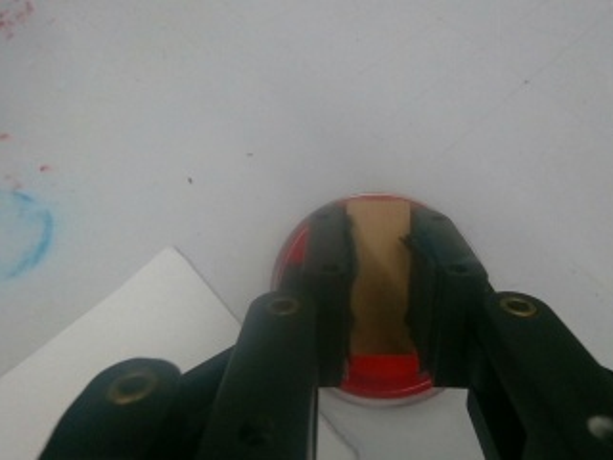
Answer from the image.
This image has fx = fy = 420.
The estimated depth of the spot at (192, 407) from the camera is 6.4 centimetres.
Seen from the camera, the flat tan block near (378, 278) lies at a depth of 9.4 centimetres.
Out of the spot at (445, 399) and the spot at (481, 156), the one further from the camera is the spot at (481, 156).
Compared with the spot at (161, 284), the spot at (320, 41) is farther from the lens by 5.0 centimetres.
By my estimate, the spot at (430, 29) is 22.1 centimetres from the camera.
The distance from the camera to the spot at (75, 282) comes out to 17.4 centimetres.
The vector from the spot at (445, 399) to the flat tan block near (378, 278) has a length of 7.9 centimetres.
